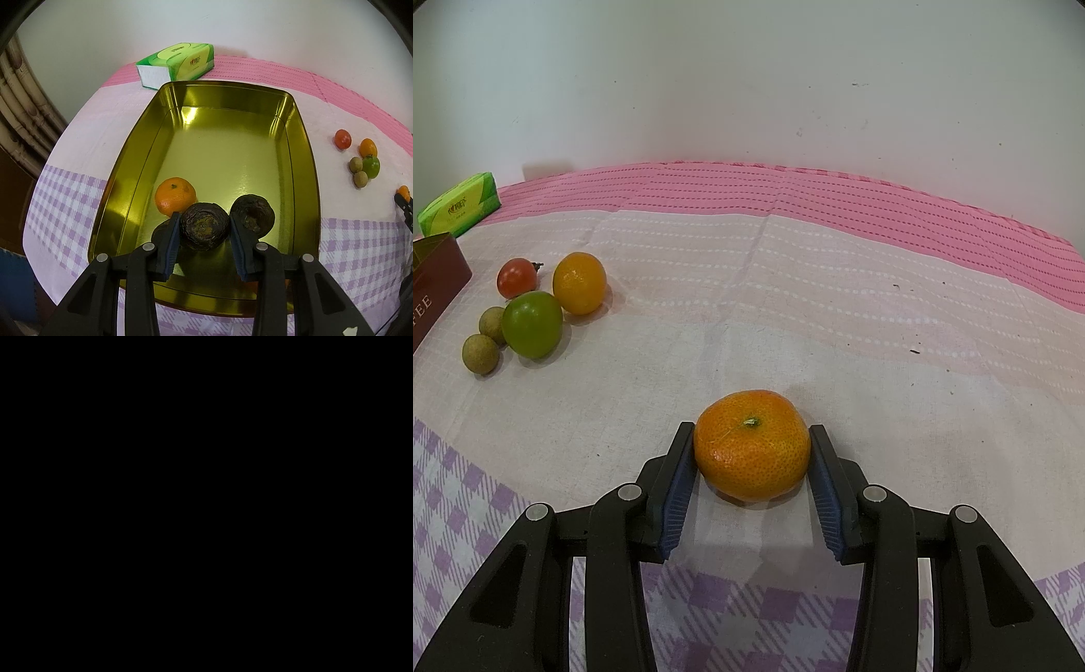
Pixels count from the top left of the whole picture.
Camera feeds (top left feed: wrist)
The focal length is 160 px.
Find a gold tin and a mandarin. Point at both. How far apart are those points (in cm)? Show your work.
Gold tin: pixel (302, 145), depth ≈ 14.0 cm
Mandarin: pixel (175, 195), depth ≈ 13.3 cm
Gap in the image plane ≈ 13.4 cm
Depth gap = 14.0 - 13.3 = 0.7 cm
Distance = sqrt(gap in the image plane^2 + depth gap^2) = sqrt(13.4^2 + 0.7^2) = 13.4 cm
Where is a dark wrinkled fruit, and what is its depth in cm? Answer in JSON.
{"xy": [205, 226], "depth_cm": 10.6}
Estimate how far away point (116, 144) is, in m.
0.206
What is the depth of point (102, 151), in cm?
20.2
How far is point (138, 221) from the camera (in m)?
0.151
